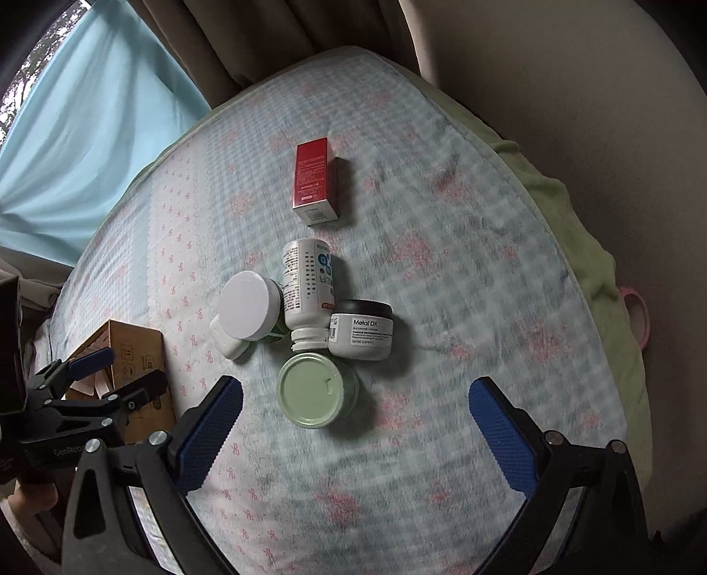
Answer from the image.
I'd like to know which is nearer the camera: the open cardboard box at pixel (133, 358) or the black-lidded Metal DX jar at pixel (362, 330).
black-lidded Metal DX jar
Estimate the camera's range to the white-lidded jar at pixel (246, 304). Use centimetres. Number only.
25
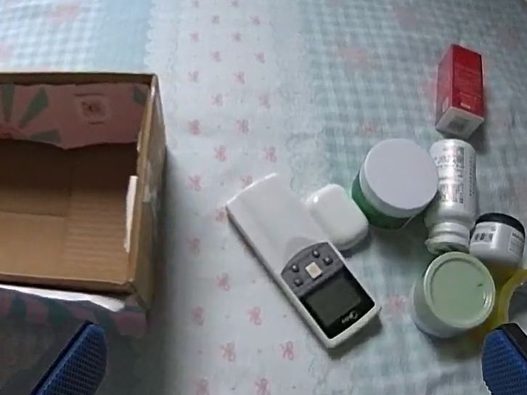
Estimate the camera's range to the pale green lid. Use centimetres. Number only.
36
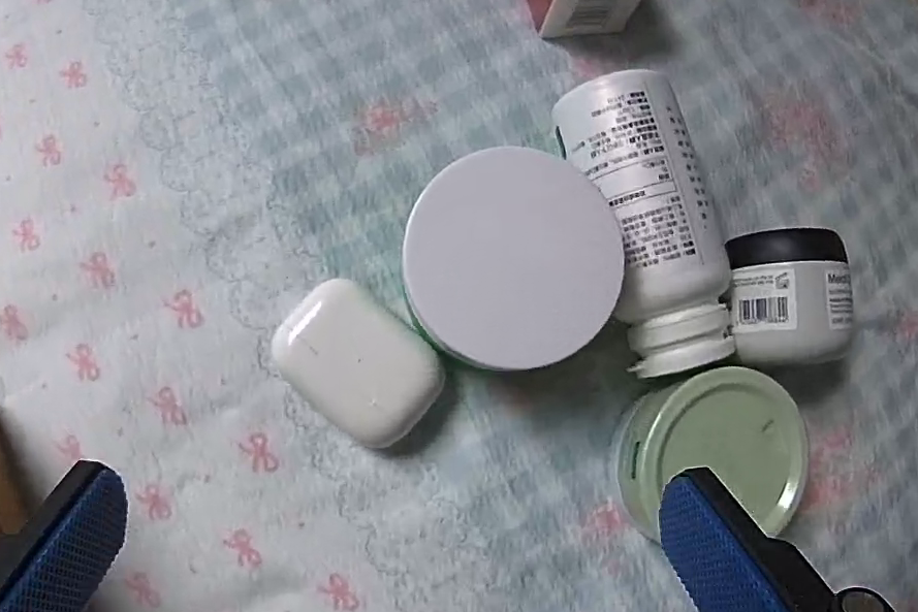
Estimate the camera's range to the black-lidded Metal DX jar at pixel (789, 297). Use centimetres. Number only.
19
